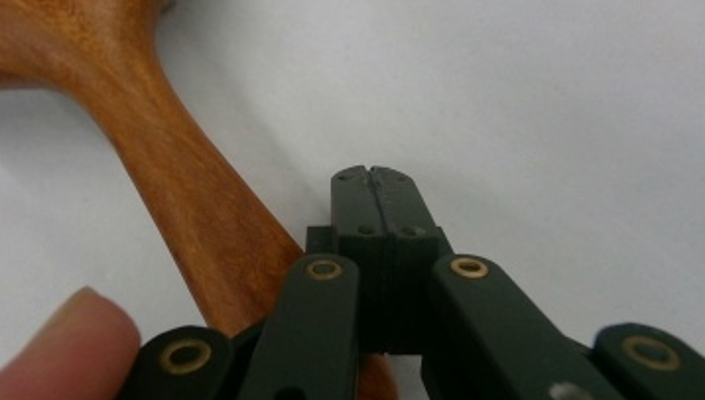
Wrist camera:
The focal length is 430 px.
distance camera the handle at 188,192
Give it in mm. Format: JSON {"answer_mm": 95}
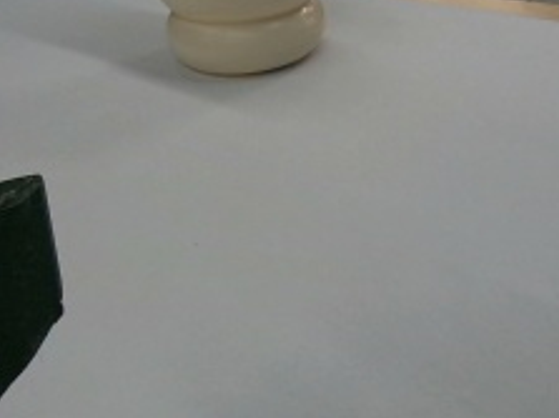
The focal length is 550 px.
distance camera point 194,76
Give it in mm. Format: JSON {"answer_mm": 339}
